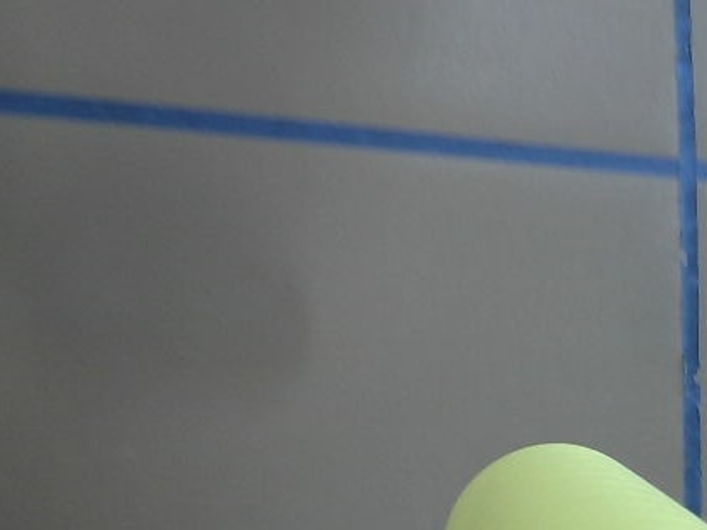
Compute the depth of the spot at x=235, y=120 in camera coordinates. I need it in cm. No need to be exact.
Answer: Roughly 35 cm from the viewpoint.
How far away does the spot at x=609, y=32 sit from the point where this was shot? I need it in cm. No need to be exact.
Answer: It's roughly 39 cm from the lens.
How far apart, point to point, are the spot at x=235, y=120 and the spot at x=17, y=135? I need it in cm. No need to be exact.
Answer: roughly 9 cm
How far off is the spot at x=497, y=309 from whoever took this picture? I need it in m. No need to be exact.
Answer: It's about 0.36 m away.
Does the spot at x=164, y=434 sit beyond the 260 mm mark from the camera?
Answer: yes
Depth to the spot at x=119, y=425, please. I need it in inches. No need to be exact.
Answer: The spot at x=119, y=425 sits about 13 in away.
